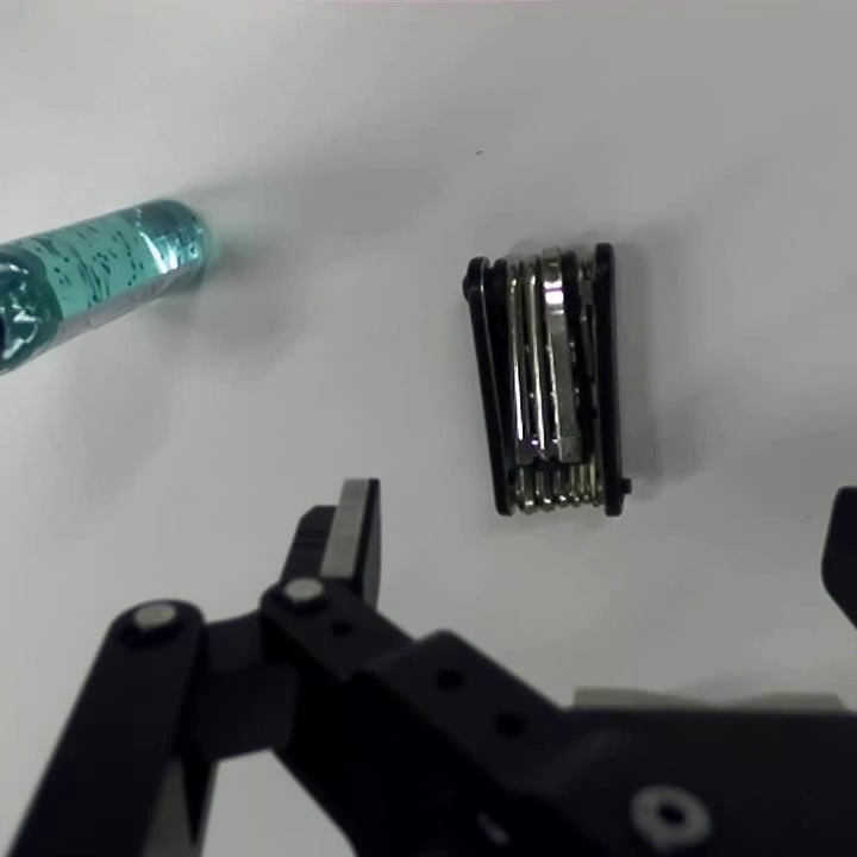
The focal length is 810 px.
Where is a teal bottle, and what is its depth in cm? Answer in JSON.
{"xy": [57, 287], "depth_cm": 22.2}
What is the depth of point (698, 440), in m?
0.28
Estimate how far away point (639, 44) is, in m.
0.23
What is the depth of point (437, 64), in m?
0.25
